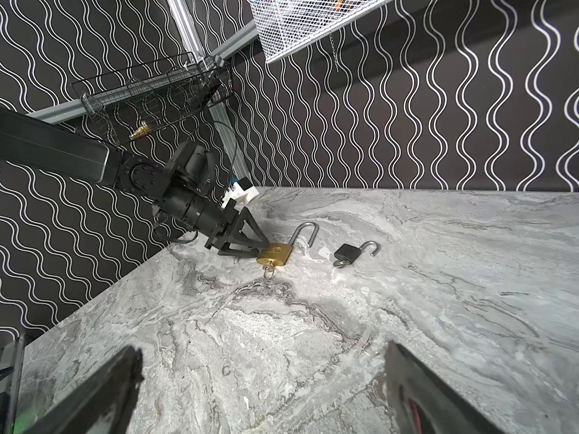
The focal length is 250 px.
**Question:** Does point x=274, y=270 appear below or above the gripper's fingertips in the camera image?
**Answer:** Above.

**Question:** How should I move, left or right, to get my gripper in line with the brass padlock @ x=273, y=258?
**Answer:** Right.

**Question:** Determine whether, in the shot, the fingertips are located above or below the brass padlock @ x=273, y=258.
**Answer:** Below.

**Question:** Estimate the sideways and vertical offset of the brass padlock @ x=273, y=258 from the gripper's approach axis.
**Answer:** Right by 0.025 metres, down by 0.184 metres.

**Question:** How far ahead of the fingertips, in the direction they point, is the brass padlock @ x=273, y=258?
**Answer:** 0.318 metres.

